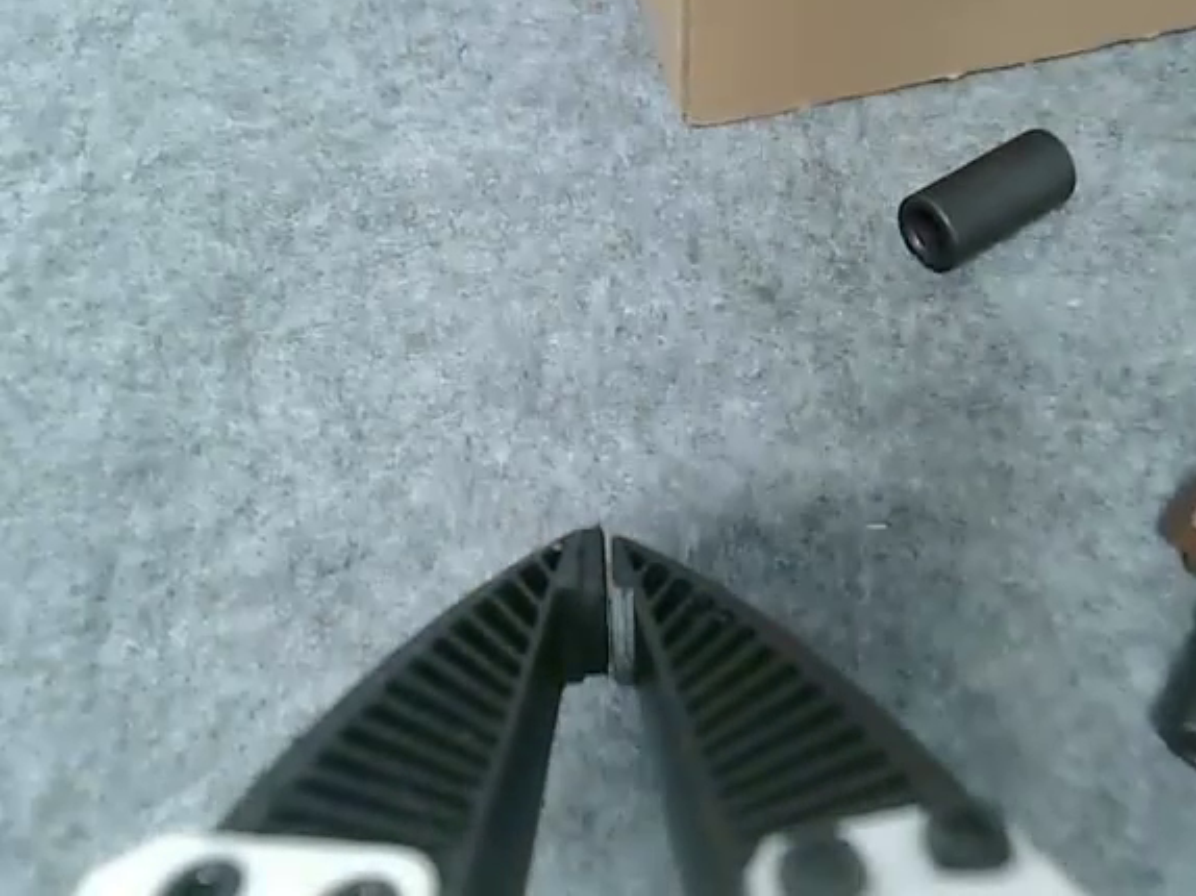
Would the lone sleeve make it through a 0.3 in-wide passage? -> No
What is the depth value of the lone sleeve? A rough figure will do. Answer in a sentence. -> The lone sleeve is at a depth of 8 in.
